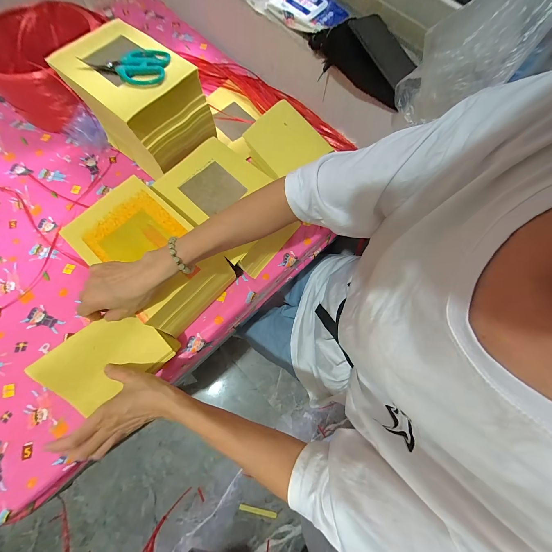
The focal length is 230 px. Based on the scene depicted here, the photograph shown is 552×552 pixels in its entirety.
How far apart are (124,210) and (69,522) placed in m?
1.278

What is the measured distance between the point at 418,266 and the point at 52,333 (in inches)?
23.81

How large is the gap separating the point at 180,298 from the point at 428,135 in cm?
37.3

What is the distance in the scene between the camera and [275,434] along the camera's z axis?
316mm

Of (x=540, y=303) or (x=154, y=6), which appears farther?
(x=154, y=6)

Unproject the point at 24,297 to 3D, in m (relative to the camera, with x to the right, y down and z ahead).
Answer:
(-0.487, 0.042, 0.452)

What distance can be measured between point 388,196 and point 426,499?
27.6cm

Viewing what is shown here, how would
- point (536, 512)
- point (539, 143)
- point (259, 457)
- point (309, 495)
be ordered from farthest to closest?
point (259, 457) > point (309, 495) > point (539, 143) > point (536, 512)

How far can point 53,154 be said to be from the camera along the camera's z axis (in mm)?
555

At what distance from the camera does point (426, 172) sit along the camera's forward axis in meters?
0.227

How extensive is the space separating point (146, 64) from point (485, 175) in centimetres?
52.5

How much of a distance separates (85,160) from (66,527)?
1.322 meters

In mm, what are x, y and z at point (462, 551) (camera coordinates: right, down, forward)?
(124, 182, 154)

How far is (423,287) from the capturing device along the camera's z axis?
21.9 cm

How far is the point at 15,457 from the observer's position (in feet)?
1.218

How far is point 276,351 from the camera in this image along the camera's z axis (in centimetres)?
62.5

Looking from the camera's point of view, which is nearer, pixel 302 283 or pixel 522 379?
pixel 522 379

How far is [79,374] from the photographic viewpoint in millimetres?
352

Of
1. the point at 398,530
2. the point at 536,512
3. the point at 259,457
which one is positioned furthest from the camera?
the point at 259,457

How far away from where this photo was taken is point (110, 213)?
395 millimetres

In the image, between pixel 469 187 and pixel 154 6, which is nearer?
pixel 469 187

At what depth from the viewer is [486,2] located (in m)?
0.274

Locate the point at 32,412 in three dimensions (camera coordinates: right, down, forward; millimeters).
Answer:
(-409, 230, 392)
